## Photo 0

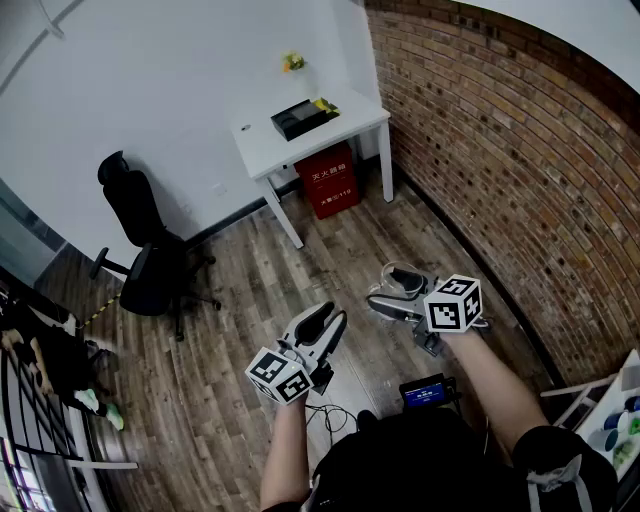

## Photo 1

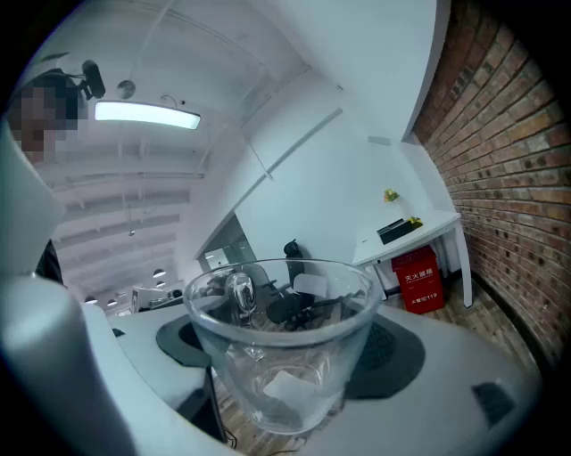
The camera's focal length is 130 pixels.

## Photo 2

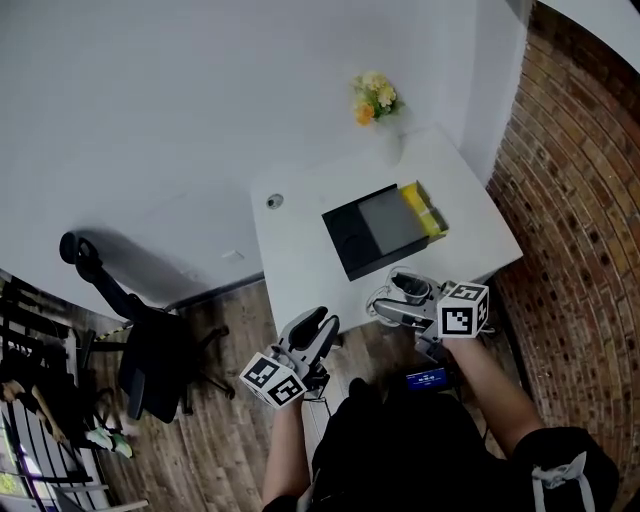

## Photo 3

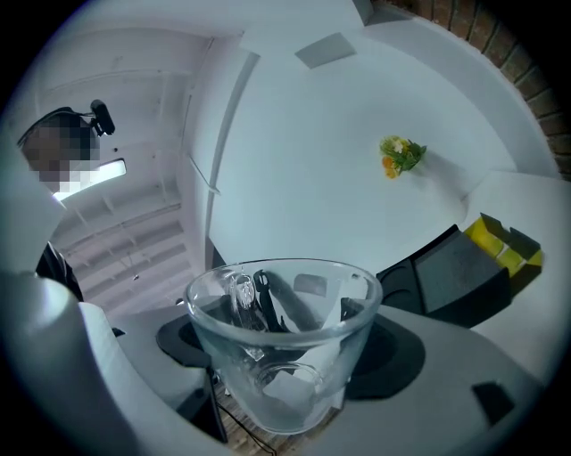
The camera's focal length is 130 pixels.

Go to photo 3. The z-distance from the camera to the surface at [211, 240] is 1.97 m.
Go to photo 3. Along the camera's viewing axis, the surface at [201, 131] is 1.06 m out.
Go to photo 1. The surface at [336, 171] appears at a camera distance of 1.34 m.
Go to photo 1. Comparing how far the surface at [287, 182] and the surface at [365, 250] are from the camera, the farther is the surface at [287, 182].
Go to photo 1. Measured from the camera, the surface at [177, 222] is 4.16 m away.
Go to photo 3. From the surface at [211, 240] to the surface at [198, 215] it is 0.43 m.
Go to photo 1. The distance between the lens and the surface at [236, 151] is 2.02 m.
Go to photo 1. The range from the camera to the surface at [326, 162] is 1.38 m.
